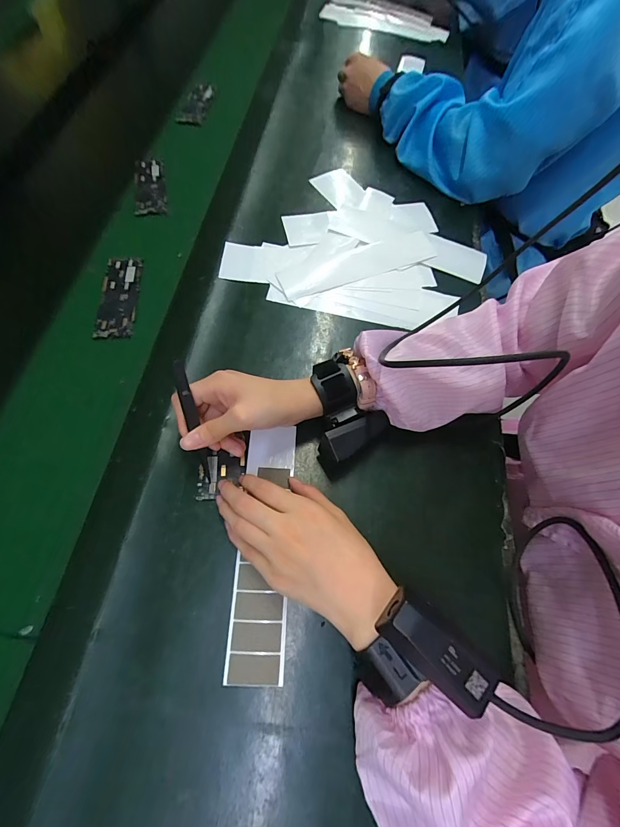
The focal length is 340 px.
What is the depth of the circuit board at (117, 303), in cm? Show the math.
Opposite edges: (126, 258), (111, 339)
Real size ~ 10.1 cm
Apparent size = sqrt((126 - 111)**2 + (339 - 258)**2) = 82 px
Depth = focal length * real size / apparent size = 340 * 10.1 / 82 = 41.9 cm
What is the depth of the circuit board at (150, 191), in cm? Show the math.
Opposite edges: (150, 158), (151, 215)
Real size ~ 8.5 cm
Apparent size = sqrt((151 - 150)**2 + (215 - 158)**2) = 57 px
Depth = focal length * real size / apparent size = 340 * 8.5 / 57 = 50.7 cm
